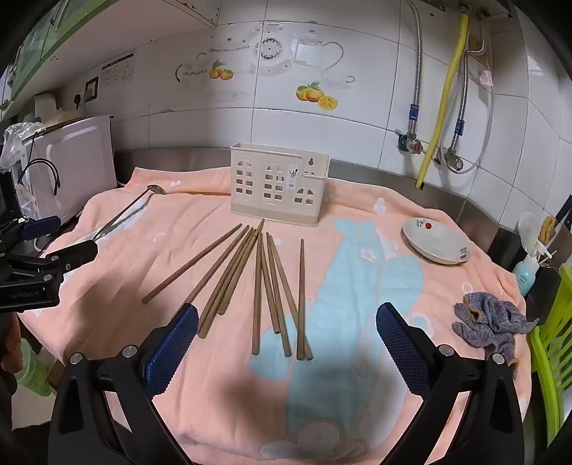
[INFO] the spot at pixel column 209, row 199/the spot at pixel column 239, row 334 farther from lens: the spot at pixel column 209, row 199
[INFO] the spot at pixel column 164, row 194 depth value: 0.483 meters
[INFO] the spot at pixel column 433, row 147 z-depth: 0.428 meters
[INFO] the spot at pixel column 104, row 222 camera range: 0.366 meters
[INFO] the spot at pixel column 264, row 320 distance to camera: 0.252 meters
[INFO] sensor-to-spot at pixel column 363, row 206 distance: 0.528 meters
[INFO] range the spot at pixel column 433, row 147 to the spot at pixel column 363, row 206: 0.253 meters
